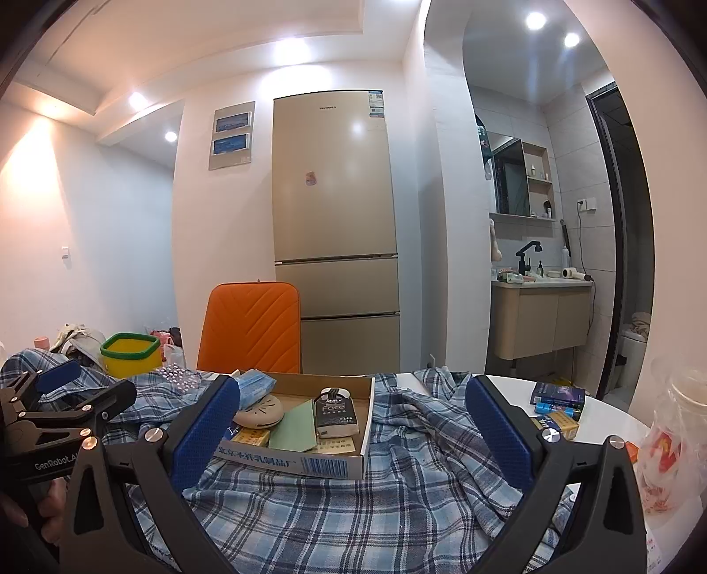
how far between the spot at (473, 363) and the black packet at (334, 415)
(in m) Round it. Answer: Best guess: 1.18 m.
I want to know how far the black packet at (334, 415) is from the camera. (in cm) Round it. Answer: About 30 cm.
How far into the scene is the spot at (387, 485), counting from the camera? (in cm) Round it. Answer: 22 cm.
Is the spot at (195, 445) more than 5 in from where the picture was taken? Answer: no
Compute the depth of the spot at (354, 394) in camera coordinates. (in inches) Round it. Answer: Close to 16 in.
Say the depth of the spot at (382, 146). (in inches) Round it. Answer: 41 in.
